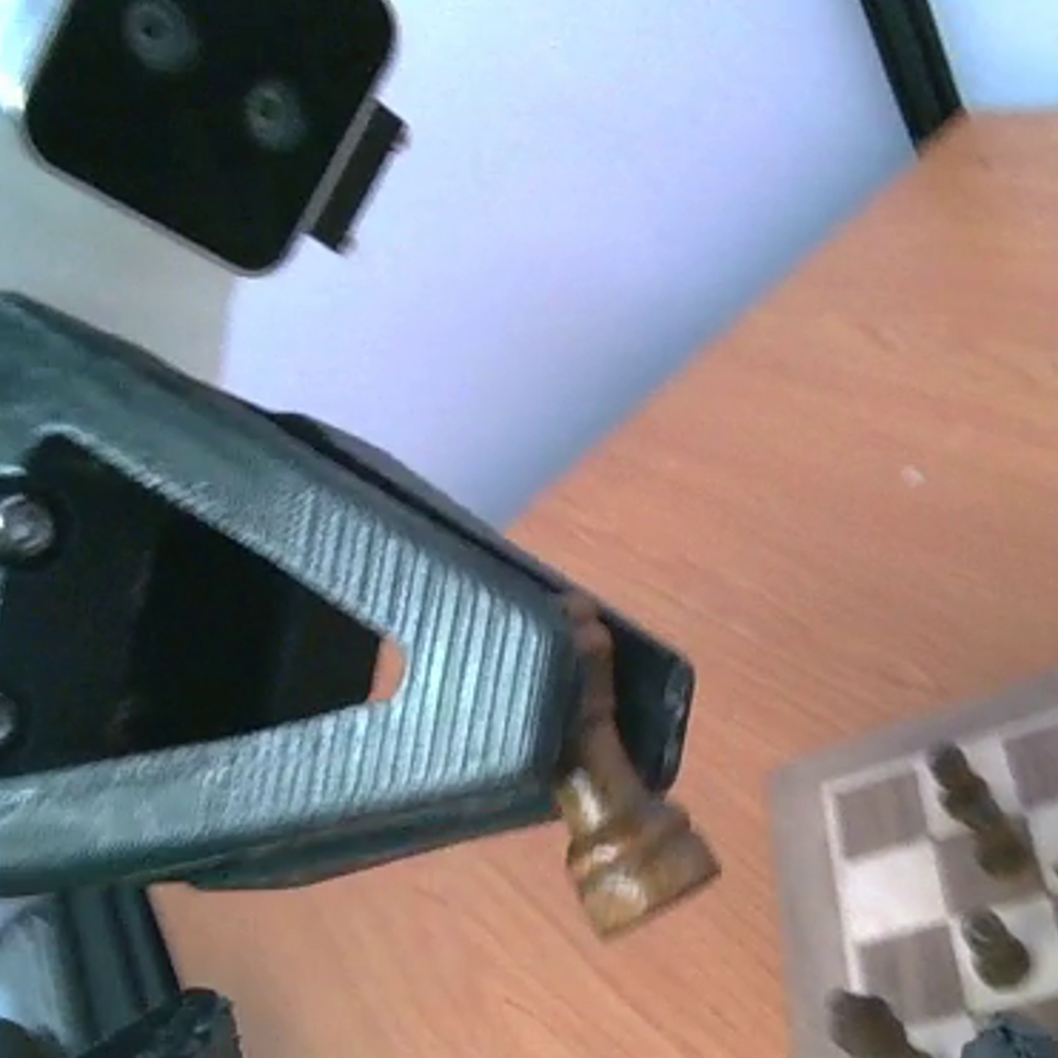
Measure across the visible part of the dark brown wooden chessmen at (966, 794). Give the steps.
Actual span ≈ 4.4 cm
Edges: (938, 749), (1017, 874)
Span in pixels = sqrt((1017 - 938)^2 + (874 - 749)^2) = 148 px
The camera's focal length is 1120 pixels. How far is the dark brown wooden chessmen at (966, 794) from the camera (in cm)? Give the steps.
Depth = focal length * actual span / span in pixels = 1120 * 4.4 / 148 = 33.3 cm
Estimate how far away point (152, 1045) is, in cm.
7.6
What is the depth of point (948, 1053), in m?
0.31
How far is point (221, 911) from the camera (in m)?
0.57
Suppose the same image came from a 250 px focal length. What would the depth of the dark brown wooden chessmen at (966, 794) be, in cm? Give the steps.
Depth = focal length * actual span / span in pixels = 250 * 4.4 / 148 = 7.4 cm
